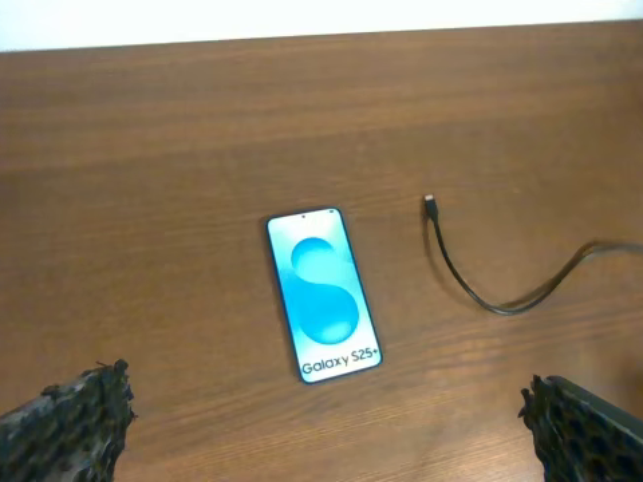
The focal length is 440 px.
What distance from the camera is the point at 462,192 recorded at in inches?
18.66

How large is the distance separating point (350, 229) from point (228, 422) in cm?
20.8

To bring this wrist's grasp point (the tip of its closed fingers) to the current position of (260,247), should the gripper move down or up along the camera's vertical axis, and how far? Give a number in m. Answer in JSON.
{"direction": "up", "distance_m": 0.028}

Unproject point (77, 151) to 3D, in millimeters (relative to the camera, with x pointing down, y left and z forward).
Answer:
(-87, 240, 434)

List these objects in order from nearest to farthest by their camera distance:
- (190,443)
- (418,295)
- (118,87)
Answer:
(190,443) < (418,295) < (118,87)

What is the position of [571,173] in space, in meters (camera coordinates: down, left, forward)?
(-0.080, -0.298, 0.504)

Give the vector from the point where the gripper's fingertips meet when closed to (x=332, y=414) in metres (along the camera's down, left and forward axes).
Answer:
(0.114, -0.007, 0.274)

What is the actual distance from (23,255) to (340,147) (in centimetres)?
31.7

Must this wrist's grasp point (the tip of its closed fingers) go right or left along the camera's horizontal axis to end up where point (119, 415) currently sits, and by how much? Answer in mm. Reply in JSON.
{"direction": "left", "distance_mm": 48}

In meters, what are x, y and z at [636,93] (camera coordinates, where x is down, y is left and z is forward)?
(-0.203, -0.432, 0.574)

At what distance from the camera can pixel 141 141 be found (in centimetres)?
44.8

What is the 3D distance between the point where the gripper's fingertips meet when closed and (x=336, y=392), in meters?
0.30

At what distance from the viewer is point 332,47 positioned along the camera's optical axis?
53.1 cm

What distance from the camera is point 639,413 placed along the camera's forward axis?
0.40 metres

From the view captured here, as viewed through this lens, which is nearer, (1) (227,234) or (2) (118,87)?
(1) (227,234)

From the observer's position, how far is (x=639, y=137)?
54.3cm

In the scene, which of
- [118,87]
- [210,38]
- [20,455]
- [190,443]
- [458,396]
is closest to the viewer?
[20,455]

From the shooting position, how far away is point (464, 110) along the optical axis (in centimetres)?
52.0

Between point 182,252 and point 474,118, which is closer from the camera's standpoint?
point 182,252

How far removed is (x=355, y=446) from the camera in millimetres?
362

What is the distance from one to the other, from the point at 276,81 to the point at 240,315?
0.27 metres

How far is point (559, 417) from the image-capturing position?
3.36 inches

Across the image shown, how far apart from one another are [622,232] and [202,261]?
0.46m

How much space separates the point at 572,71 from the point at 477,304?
1.236 feet

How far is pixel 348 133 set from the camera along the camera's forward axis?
48.5cm

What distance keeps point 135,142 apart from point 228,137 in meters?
0.09

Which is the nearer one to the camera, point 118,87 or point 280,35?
point 118,87
